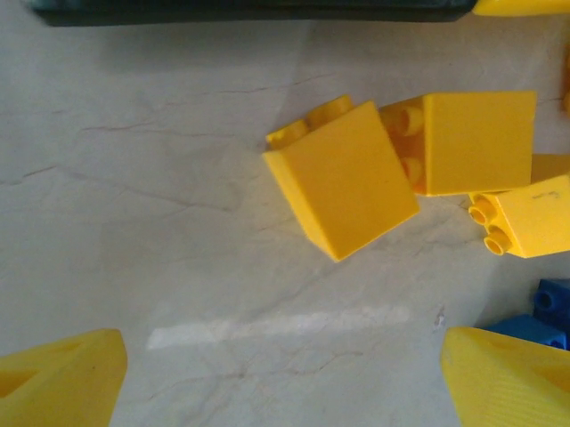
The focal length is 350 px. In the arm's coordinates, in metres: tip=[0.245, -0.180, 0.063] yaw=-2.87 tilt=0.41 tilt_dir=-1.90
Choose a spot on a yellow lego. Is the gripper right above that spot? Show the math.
Yellow lego: pixel (333, 162)
Where the gripper would land: (254, 292)
Offset right in the image: about 0.018 m
Offset up in the image: about 0.049 m
Image right, in the arm's axes = (cos(yaw), sin(yaw)) = (cos(-2.87), sin(-2.87)) = (-0.963, -0.268)
Image up, in the arm's axes = (-sin(yaw), cos(yaw)) = (0.268, -0.963)
Move = offset right * image right + offset up * image up = 0.018 * (-0.963, -0.268) + 0.049 * (0.268, -0.963) = (-0.004, -0.052) m
Goal = tip + move = (0.245, -0.180) + (-0.004, -0.052) = (0.241, -0.232) m
Distance to move = sqrt((-0.004)^2 + (-0.052)^2) = 0.052 m
Lined up (within 0.02 m)? 0.052 >= 0.02, so no
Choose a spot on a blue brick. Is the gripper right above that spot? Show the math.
Blue brick: pixel (523, 326)
Where the gripper would land: (254, 292)
Offset right in the image: about 0.113 m
Offset up in the image: about -0.020 m
Image right, in the arm's axes = (cos(yaw), sin(yaw)) = (cos(-2.87), sin(-2.87)) = (-0.963, -0.268)
Image up, in the arm's axes = (-sin(yaw), cos(yaw)) = (0.268, -0.963)
Move = offset right * image right + offset up * image up = 0.113 * (-0.963, -0.268) + (-0.020) * (0.268, -0.963) = (-0.114, -0.011) m
Goal = tip + move = (0.245, -0.180) + (-0.114, -0.011) = (0.131, -0.191) m
Distance to move = sqrt((-0.114)^2 + (-0.011)^2) = 0.115 m
Lined up (within 0.02 m)? 0.115 >= 0.02, so no
